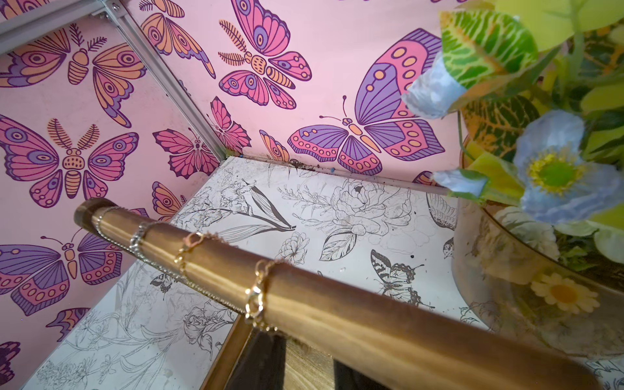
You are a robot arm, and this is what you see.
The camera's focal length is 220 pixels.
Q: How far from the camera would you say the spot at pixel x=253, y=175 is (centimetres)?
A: 54.7 centimetres
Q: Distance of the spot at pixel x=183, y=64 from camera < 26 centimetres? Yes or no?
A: no
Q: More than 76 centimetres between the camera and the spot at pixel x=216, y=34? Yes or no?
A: no
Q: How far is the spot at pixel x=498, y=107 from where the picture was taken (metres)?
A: 0.114 metres
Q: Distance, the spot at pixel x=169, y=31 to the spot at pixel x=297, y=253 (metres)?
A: 0.484 metres
